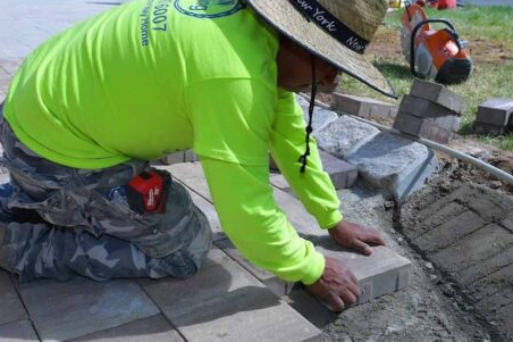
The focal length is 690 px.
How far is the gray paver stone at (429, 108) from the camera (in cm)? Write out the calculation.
Edges: (402, 98), (459, 115)
Real size ≈ 33.5 cm
Size in the image = √((459 − 402)² + (115 − 98)²) = 59 px
Distance = focal length × real size / size in the image = 690 × 33.5 / 59 = 391.8 cm
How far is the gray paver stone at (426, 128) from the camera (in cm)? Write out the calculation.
Edges: (393, 125), (457, 129)
Real size ≈ 36.1 cm
Size in the image = √((457 − 393)² + (129 − 125)²) = 64 px
Distance = focal length × real size / size in the image = 690 × 36.1 / 64 = 389.2 cm
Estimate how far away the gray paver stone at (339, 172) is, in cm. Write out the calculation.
Edges: (320, 156), (358, 174)
Real size ≈ 23.2 cm
Size in the image = √((358 − 320)² + (174 − 156)²) = 42 px
Distance = focal length × real size / size in the image = 690 × 23.2 / 42 = 381.1 cm
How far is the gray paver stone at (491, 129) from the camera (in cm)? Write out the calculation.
Edges: (472, 126), (504, 133)
Real size ≈ 21.3 cm
Size in the image = √((504 − 472)² + (133 − 126)²) = 33 px
Distance = focal length × real size / size in the image = 690 × 21.3 / 33 = 445.4 cm
